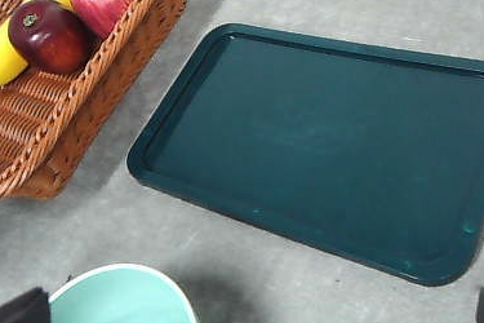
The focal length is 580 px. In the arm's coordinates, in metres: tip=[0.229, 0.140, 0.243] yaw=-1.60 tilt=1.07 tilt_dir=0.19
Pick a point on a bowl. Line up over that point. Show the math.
Bowl: at (105, 309)
Where the gripper would land: below the picture
Gap right in the picture: about -0.175 m
Gap up in the picture: about 0.098 m
Picture right, in the arm's axes = (cos(yaw), sin(yaw)) = (cos(-1.60), sin(-1.60)) = (-0.029, -1.000)
Picture up, in the arm's axes = (-sin(yaw), cos(yaw)) = (1.000, -0.029)
Move = gap right * picture right + gap up * picture up = -0.175 * (-0.029, -1.000) + 0.098 * (1.000, -0.029) = (0.103, 0.172) m
Target = tip + move = (0.229, 0.140) + (0.103, 0.172) = (0.332, 0.312) m
Distance to move = sqrt(0.103^2 + 0.172^2) = 0.200 m
Lined up before moving (within 0.02 m)? 0.200 >= 0.02, so no
